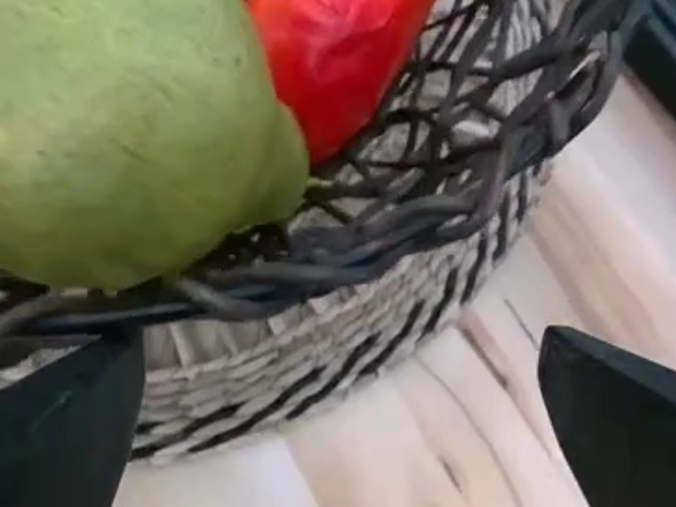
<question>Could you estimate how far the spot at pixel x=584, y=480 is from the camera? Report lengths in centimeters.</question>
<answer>It's 9.7 cm away.</answer>
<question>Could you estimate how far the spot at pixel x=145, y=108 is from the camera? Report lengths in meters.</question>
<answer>Depth: 0.101 m.</answer>
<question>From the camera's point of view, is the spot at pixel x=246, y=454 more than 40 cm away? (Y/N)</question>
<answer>N</answer>
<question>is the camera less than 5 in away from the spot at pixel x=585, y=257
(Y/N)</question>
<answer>N</answer>
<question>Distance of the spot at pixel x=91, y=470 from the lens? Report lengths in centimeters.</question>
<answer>Maybe 8.2 cm.</answer>
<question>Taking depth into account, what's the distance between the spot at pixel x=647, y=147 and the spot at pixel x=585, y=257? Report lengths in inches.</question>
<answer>It's about 2.9 in.</answer>
